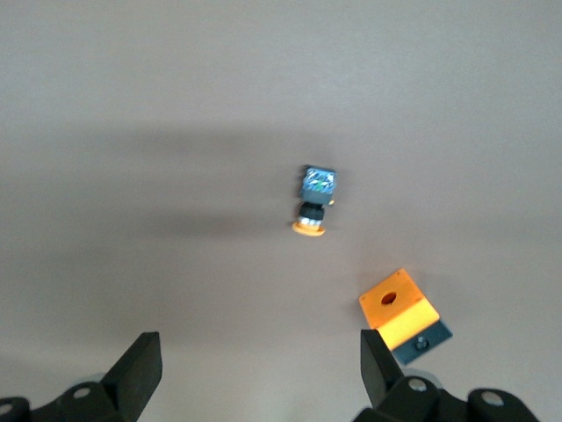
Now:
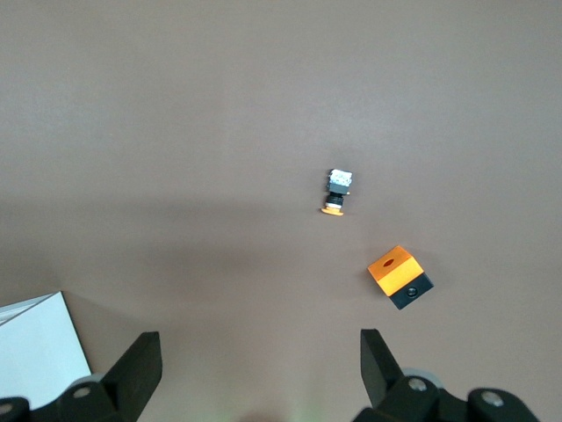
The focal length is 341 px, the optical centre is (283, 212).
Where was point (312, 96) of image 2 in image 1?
[272, 52]
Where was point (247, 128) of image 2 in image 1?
[174, 108]
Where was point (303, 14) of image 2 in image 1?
out of view
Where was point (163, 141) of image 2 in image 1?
[48, 130]
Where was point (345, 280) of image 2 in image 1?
[329, 315]
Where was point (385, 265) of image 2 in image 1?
[383, 301]
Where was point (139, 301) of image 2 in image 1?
[52, 348]
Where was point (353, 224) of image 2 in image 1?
[339, 242]
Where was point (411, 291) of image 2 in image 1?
[420, 342]
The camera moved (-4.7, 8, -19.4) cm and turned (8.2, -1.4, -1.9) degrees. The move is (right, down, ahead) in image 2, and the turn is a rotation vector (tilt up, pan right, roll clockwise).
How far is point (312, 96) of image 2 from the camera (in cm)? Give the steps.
In image 1: (272, 52)
Lens distortion: small
Without the rotation = (272, 52) rotated by (-8.2, 1.4, 1.9) degrees = (285, 108)
Shift in x = 285 - 312 = -27 px
Pixels from centre = 285 - 283 = 2 px
Depth = (focal length · move right - pixels from centre · move ahead) / shift = (341 · (-4.7) - 2 · (-19.4)) / (-27) = (-1602.7 - (-38.8)) / (-27) = -1563.9 / (-27) = 57.9 cm
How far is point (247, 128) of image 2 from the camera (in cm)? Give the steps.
In image 1: (174, 108)
Lens distortion: small
Without the rotation = (174, 108) rotated by (-8.2, 1.4, 1.9) degrees = (189, 157)
Shift in x = 189 - 247 = -58 px
Pixels from centre = 189 - 283 = -94 px
Depth = (focal length · move right - pixels from centre · move ahead) / shift = (341 · (-4.7) - (-94) · (-19.4)) / (-58) = (-1602.7 - 1823.6) / (-58) = -3426.3 / (-58) = 59.1 cm
